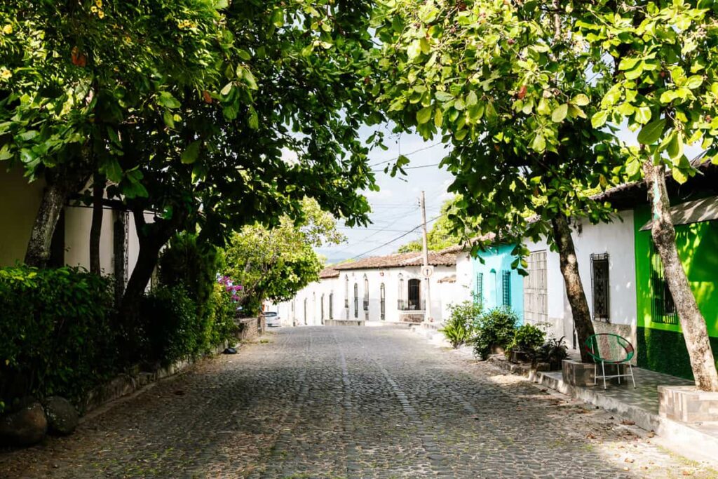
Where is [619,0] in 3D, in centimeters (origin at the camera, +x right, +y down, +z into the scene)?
(271, -249, 714)

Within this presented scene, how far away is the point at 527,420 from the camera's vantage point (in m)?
8.66

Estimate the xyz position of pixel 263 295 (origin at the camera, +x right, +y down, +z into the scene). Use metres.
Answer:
(-4.60, 2.70, 32.94)

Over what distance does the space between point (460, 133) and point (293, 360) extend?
12242mm

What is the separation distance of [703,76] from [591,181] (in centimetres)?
332

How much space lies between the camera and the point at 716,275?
34.0ft

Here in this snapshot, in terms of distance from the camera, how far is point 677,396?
7430 mm

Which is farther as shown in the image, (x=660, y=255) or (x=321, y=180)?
(x=321, y=180)

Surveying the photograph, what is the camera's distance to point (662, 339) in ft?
39.1

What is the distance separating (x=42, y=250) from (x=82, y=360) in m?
1.45

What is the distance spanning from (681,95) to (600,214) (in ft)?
17.7

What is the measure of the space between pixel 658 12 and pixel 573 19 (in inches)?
147

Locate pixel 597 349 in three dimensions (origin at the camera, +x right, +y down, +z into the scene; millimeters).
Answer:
(3569, 1651, 10273)

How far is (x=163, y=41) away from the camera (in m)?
5.99

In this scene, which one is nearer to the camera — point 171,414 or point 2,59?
point 2,59

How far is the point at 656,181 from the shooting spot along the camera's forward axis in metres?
8.41

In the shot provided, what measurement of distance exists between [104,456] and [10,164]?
310 cm

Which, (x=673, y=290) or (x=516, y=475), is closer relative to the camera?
(x=516, y=475)

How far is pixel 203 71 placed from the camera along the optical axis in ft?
19.2

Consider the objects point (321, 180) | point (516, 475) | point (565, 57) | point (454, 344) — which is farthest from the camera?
point (454, 344)

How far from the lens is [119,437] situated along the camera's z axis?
7.80 meters

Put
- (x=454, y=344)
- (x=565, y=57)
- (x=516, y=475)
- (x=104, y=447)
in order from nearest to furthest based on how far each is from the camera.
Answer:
(x=516, y=475) → (x=104, y=447) → (x=565, y=57) → (x=454, y=344)

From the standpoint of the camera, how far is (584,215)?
10.9 m
